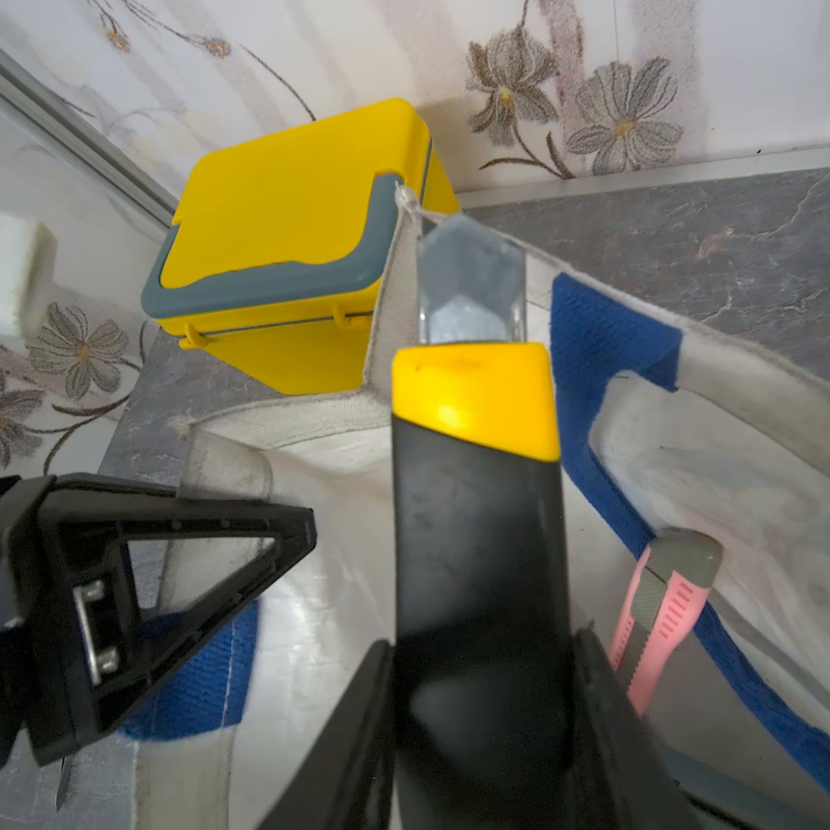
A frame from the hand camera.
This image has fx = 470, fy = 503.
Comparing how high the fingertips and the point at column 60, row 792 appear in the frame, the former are higher.
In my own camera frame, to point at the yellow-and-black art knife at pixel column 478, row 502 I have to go up.
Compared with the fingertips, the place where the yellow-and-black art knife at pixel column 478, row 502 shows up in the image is higher.
